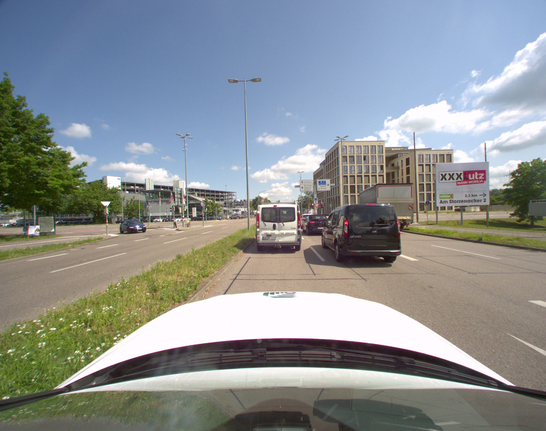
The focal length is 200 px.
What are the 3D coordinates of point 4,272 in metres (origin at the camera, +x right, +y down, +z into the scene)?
(-8.77, 1.83, 6.57)

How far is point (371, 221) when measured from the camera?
20.7ft

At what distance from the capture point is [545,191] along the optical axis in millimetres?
25029

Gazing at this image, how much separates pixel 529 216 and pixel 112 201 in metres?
83.8

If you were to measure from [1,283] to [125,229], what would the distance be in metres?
22.4

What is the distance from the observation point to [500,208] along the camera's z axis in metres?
73.3

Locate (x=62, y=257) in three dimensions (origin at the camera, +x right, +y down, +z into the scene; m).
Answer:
(-9.51, 1.88, 9.07)

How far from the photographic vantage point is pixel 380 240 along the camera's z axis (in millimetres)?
5894

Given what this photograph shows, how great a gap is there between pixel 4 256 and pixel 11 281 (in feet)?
19.4

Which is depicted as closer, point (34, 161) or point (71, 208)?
point (34, 161)

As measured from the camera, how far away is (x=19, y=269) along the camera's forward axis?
7070 mm

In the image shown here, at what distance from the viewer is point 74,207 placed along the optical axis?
2322 inches

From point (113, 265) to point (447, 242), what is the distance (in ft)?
47.7

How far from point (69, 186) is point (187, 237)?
1748 centimetres

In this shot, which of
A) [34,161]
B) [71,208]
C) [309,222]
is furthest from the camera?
[71,208]

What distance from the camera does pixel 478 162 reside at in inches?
788

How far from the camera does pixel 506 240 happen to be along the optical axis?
942 cm

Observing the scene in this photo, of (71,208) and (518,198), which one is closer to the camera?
(518,198)

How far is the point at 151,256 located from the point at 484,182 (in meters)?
28.4

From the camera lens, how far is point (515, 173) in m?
25.7

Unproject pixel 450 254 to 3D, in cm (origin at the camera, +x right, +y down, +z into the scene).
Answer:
(627, 143, 739)

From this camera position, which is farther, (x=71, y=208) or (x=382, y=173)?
(x=382, y=173)

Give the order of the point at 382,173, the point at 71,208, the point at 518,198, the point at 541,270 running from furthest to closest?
the point at 382,173
the point at 71,208
the point at 518,198
the point at 541,270
